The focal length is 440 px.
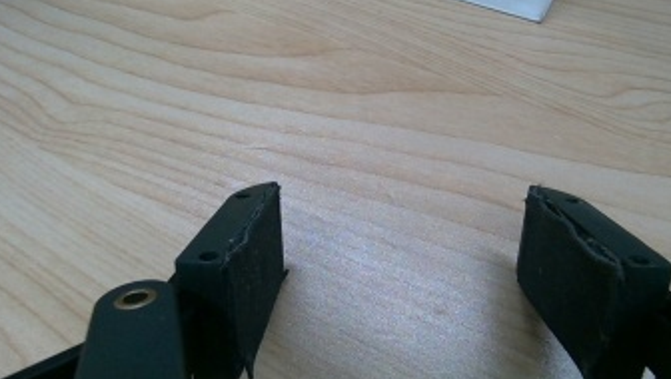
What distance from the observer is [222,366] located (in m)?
0.071

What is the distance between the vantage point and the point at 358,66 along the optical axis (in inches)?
5.99

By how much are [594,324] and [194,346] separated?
6.3 cm

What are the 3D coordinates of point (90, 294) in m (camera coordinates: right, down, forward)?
(-0.058, 0.025, 0.106)

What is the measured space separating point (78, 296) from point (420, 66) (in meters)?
0.122

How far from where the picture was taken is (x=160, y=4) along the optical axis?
18.0 centimetres

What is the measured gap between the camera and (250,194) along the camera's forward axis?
0.296 ft

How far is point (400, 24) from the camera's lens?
0.545ft

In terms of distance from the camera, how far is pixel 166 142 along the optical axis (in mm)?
134

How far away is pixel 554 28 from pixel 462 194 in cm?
9.1

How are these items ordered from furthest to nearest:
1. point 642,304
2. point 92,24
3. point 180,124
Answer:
point 92,24, point 180,124, point 642,304

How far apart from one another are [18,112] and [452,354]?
0.489ft

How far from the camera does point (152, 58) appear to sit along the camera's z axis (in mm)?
159

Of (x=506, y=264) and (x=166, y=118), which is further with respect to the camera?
(x=166, y=118)

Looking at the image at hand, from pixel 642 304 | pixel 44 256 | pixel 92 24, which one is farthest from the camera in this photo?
pixel 92 24

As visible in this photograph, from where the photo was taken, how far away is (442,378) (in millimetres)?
90

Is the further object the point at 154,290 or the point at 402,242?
the point at 402,242

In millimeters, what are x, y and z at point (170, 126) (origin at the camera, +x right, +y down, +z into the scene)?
(-51, -19, 138)

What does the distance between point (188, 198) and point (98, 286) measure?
3.0cm

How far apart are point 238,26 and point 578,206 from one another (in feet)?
0.456

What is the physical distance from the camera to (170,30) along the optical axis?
16.9 cm

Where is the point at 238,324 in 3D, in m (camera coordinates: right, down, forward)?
(-0.015, 0.022, 0.070)

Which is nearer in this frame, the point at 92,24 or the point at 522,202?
the point at 522,202
